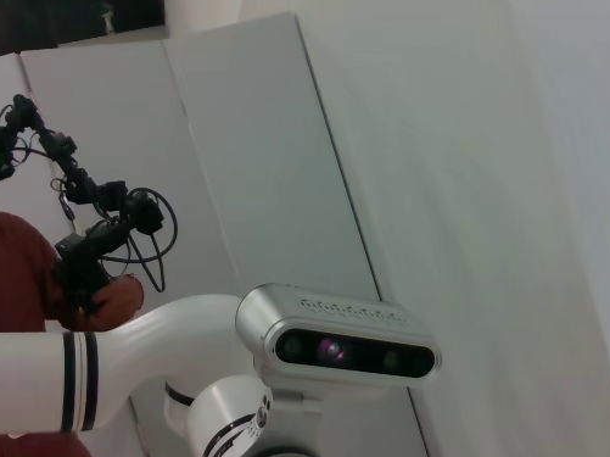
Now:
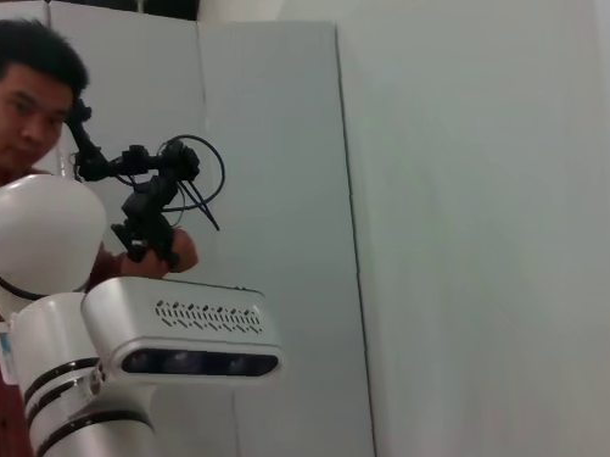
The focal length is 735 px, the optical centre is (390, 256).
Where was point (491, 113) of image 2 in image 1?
[452, 83]
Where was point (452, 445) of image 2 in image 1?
[478, 393]
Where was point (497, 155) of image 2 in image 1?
[465, 121]
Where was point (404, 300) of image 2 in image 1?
[410, 267]
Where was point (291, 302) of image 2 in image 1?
[306, 288]
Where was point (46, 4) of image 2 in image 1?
[18, 55]
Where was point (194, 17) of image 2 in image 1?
[162, 22]
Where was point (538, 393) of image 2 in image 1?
[542, 335]
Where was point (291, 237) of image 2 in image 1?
[294, 227]
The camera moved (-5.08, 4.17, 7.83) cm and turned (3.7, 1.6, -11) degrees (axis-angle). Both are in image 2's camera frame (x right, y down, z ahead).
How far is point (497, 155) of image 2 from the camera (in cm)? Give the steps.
Match in image 1: (465, 121)
Lens distortion: small
Without the rotation = (465, 121) rotated by (-3.7, -1.6, 11) degrees = (463, 184)
Shift in x = 463 − 497 = -34 px
Pixels from centre = 463 − 390 = 73 px
Depth = (focal length × move right − pixels from centre × move ahead) ÷ shift = (735 × (-5.08) − 73 × 7.83) ÷ (-34) = (-3733.8 − 571.59) ÷ (-34) = -4305.39 ÷ (-34) = 126.6 cm
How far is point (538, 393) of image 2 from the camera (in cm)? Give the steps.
Match in image 1: (542, 335)
Lens distortion: small
Without the rotation = (542, 335) rotated by (-3.7, -1.6, 11) degrees = (500, 408)
Shift in x = 500 − 538 = -38 px
Pixels from centre = 500 − 390 = 110 px
Depth = (focal length × move right − pixels from centre × move ahead) ÷ shift = (735 × (-5.08) − 110 × 7.83) ÷ (-38) = (-3733.8 − 861.3) ÷ (-38) = -4595.1 ÷ (-38) = 120.9 cm
